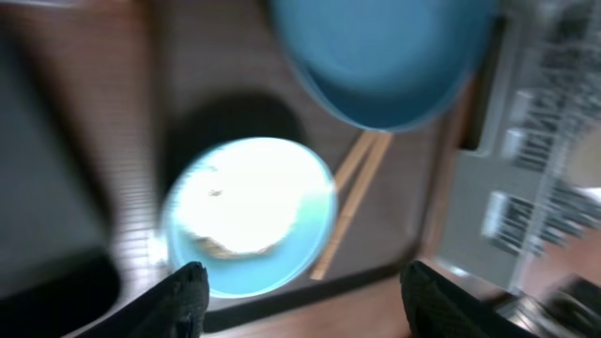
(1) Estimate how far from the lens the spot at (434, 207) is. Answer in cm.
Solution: Around 36.3 cm.
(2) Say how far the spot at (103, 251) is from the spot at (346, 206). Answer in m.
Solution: 0.207 m or so.
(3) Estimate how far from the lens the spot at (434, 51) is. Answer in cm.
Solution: I'd estimate 27.5 cm.
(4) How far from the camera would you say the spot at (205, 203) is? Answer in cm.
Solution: The camera is 22.4 cm from the spot at (205, 203).
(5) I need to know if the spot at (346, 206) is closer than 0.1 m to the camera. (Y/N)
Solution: N
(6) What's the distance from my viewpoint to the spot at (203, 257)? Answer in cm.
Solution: I'd estimate 22.8 cm.
